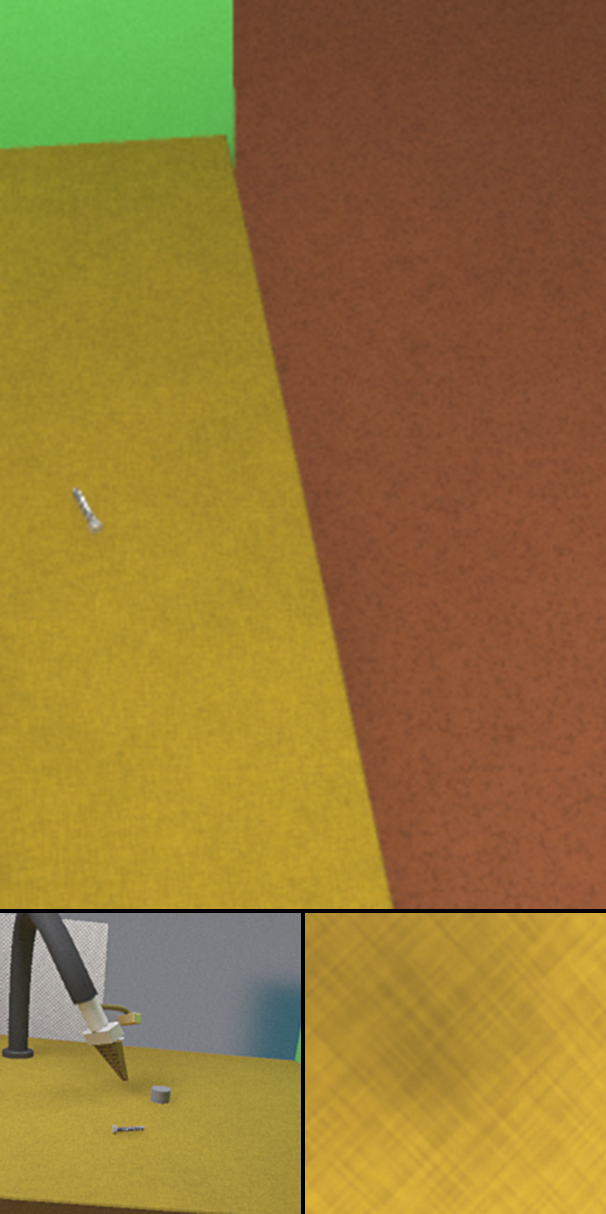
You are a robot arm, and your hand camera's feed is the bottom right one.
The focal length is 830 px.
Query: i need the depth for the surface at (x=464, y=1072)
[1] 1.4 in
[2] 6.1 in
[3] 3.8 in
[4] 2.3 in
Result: 2
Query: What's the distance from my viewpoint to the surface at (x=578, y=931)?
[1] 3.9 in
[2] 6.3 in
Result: 2
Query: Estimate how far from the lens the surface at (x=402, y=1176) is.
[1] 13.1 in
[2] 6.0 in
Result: 2
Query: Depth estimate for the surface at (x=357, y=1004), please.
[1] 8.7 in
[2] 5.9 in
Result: 2
